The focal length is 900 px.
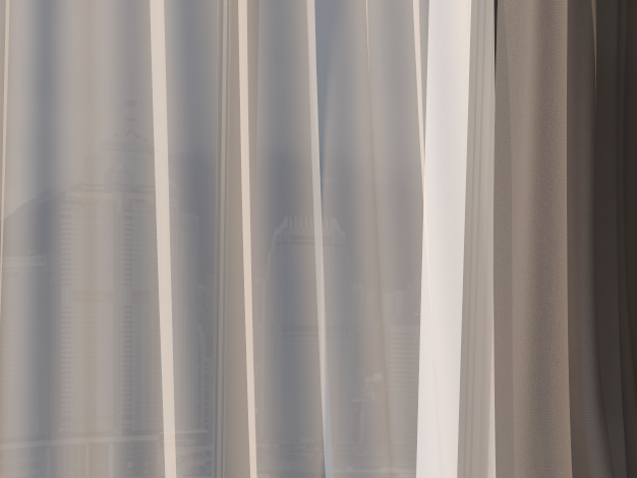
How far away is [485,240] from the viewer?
2.26m

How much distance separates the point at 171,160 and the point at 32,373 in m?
0.46

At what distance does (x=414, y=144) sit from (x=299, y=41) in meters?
0.40

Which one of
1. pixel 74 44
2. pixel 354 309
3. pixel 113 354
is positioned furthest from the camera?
pixel 354 309

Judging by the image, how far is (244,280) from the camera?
67.6 inches

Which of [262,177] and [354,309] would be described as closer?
[262,177]

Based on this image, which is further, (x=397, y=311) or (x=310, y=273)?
(x=397, y=311)

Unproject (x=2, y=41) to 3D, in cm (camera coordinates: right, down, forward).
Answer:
(-48, -30, 143)

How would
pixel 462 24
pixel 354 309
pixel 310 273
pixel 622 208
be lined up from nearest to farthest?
pixel 310 273, pixel 354 309, pixel 462 24, pixel 622 208

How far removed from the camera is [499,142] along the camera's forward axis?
7.36 feet

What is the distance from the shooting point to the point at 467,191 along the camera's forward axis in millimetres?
2185

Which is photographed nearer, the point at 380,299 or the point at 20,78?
the point at 20,78

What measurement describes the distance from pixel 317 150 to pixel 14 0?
62 centimetres

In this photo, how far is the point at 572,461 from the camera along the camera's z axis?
7.97 feet

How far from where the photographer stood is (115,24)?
62.4 inches

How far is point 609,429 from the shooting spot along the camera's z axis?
8.04 ft

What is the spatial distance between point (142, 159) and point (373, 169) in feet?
1.96

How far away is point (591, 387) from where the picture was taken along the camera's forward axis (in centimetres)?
233

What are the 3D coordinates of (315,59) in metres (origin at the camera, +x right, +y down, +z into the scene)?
(0.00, -0.36, 1.83)

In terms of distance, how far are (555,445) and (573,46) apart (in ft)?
3.51

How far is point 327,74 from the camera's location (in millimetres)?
1937

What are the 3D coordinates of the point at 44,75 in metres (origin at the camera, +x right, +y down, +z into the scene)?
(-0.45, -0.27, 1.53)

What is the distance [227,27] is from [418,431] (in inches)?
40.9
